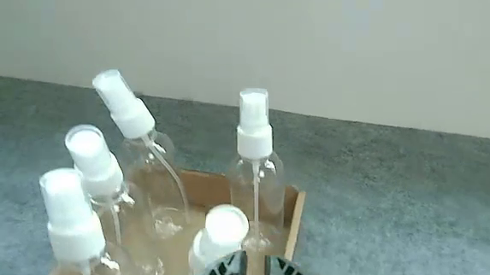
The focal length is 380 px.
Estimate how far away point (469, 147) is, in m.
0.431
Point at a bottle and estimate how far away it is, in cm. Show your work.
Location: (149, 149)
Opposite edges: (125, 158), (171, 141)
Apparent span = sqrt((171 - 125)**2 + (158 - 141)**2) = 49 px
True span ~ 3.4 cm
Depth = focal length * true span / apparent span = 380 * 3.4 / 49 = 26.4 cm
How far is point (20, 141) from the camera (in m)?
0.411
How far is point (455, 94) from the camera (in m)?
0.414
